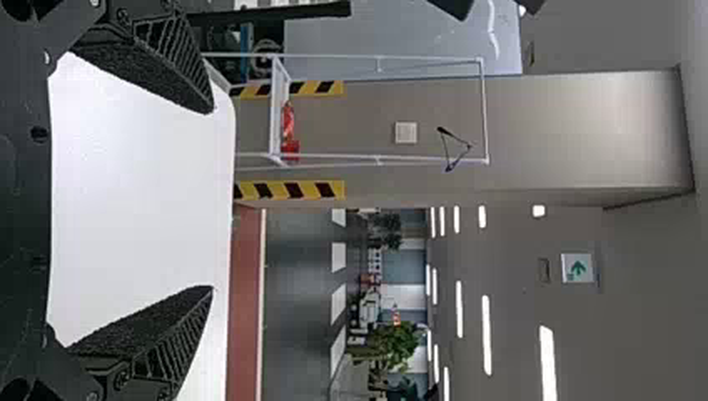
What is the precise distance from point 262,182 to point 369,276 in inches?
338.26

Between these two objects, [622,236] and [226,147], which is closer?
[226,147]

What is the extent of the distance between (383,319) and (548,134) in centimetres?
892.4

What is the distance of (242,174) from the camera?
7.142ft

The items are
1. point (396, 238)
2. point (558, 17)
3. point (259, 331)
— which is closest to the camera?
point (259, 331)

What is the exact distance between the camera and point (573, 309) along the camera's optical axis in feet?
10.64

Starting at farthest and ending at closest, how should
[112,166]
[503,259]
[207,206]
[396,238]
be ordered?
[396,238] > [503,259] > [207,206] > [112,166]

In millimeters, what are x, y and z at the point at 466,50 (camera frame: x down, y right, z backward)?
(-925, 703, -2249)

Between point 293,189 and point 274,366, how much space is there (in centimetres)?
206.8

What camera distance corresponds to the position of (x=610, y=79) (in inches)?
80.85

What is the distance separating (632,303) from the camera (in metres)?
2.45

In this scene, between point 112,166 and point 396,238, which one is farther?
point 396,238

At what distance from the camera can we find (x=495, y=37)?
2.24 meters

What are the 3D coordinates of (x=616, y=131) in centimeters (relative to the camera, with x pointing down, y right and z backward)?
(-37.9, 146.8, -200.0)

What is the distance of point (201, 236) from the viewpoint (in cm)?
50.4

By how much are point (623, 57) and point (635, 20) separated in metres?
0.23

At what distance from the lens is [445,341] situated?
8.62m

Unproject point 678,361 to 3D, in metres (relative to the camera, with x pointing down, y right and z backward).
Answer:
(0.938, 1.871, -2.069)

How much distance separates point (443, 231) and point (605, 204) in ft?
21.12

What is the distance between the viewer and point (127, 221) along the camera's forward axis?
0.37m

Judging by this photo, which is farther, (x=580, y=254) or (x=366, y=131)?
(x=580, y=254)

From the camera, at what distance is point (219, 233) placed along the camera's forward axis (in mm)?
556

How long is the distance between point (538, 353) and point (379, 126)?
343.2cm
